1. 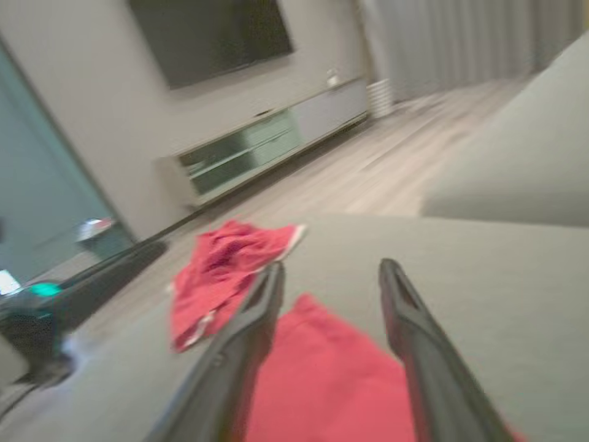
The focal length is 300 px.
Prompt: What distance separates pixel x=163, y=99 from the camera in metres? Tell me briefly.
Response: 2.30 meters, roughly.

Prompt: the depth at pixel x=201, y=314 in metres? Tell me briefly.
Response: About 0.37 meters.

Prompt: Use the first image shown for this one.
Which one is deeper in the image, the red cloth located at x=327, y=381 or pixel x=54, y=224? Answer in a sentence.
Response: Pixel x=54, y=224 is deeper.

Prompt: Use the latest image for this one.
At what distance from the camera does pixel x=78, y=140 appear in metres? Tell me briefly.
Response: Depth: 2.03 meters.

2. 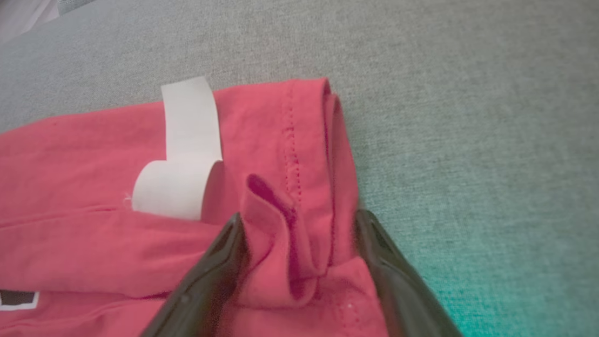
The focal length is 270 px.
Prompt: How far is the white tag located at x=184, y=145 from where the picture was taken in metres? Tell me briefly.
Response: Approximately 0.12 meters.

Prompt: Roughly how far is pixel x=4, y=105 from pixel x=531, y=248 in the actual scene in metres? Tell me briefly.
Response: Just about 0.34 meters.

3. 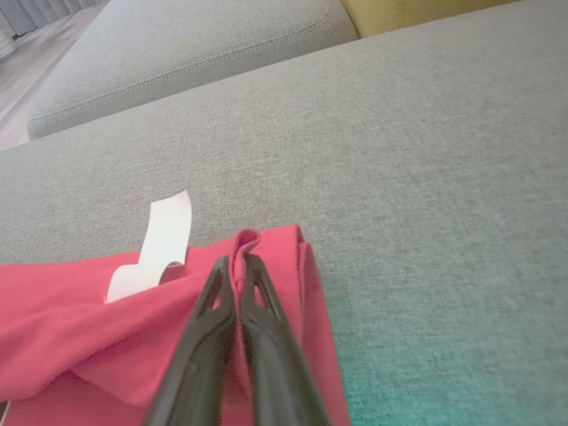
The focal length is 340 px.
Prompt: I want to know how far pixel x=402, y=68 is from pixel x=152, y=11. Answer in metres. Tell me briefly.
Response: About 0.54 meters.

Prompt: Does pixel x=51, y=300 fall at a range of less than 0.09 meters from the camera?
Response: no

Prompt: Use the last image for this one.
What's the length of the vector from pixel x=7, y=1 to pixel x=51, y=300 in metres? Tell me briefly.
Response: About 4.38 meters, straight-line.

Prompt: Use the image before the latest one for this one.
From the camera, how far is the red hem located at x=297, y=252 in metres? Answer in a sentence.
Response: It's about 0.08 meters away.

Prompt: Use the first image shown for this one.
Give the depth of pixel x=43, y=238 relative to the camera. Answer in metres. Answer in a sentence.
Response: It's 2.24 meters away.

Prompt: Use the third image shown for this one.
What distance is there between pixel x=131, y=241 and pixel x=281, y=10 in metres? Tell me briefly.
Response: About 0.45 meters.

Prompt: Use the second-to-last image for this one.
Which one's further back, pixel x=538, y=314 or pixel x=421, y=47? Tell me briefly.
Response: Pixel x=421, y=47, I'd say.

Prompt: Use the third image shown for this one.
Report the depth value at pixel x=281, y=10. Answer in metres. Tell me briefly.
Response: Maybe 0.50 meters.

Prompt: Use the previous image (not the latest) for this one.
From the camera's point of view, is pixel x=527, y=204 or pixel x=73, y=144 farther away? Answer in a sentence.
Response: That's pixel x=73, y=144.

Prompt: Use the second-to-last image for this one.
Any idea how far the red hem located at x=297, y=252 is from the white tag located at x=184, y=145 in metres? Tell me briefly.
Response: Around 0.07 meters.

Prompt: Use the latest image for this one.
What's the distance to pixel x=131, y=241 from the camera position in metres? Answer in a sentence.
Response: I'd estimate 0.18 meters.

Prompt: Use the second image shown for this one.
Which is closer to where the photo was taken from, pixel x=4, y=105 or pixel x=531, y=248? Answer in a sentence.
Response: Pixel x=531, y=248 is closer.

